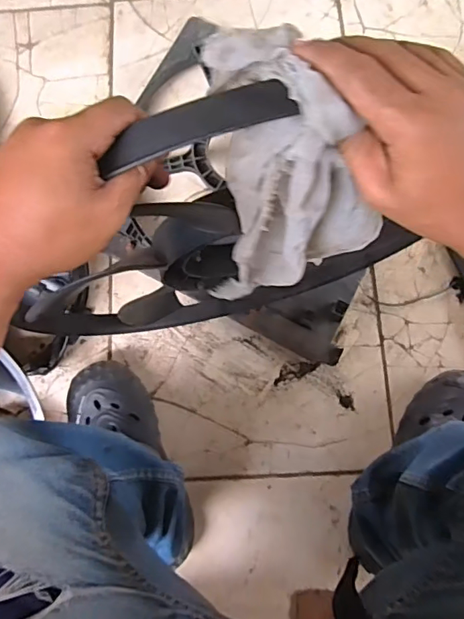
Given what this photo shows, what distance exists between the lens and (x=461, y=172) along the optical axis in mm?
245

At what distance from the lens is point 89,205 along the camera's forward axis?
0.836ft

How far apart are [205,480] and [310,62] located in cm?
60.8

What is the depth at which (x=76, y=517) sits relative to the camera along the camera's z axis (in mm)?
343

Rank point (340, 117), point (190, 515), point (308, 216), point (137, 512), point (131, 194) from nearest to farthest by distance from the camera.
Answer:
point (340, 117) → point (131, 194) → point (308, 216) → point (137, 512) → point (190, 515)

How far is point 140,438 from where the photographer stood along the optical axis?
0.690 m

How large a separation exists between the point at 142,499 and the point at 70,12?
0.798 meters

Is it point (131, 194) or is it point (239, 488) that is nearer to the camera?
point (131, 194)

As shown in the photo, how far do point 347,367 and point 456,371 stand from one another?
146mm

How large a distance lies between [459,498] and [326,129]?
0.983ft

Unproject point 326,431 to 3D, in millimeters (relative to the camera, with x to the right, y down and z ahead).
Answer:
(135, 171, 723)

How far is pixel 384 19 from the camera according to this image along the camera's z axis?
79.1 centimetres

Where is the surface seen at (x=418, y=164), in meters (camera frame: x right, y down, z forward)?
(0.096, -0.074, 0.248)

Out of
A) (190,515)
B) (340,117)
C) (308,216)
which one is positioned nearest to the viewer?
(340,117)

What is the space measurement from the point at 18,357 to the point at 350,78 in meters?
0.645

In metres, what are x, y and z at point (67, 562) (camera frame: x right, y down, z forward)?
(-0.101, 0.154, 0.322)

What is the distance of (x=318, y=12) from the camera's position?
2.633 feet

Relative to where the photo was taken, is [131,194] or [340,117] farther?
[131,194]

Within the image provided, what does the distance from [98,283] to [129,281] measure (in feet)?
0.154

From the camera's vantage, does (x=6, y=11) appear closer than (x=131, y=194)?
No

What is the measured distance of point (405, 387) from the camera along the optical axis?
2.379 feet

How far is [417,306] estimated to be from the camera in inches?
29.29

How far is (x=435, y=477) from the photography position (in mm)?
467
